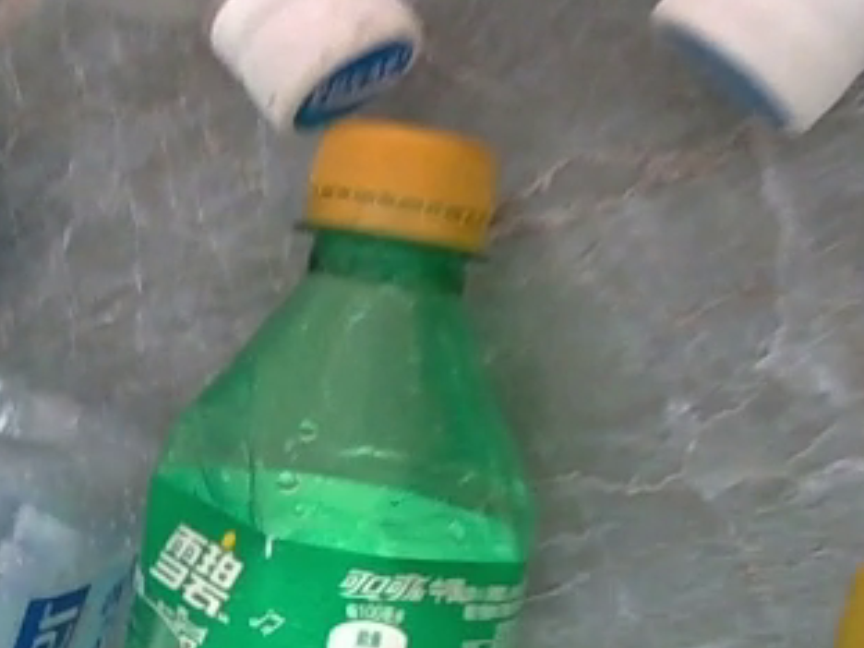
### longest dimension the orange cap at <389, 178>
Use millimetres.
~29 mm

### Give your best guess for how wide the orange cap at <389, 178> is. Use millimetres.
~18 mm

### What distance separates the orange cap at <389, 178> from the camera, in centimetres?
~16.5 cm

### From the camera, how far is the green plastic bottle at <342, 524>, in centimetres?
~14.7 cm

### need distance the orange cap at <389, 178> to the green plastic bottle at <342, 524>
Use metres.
~0.051 m

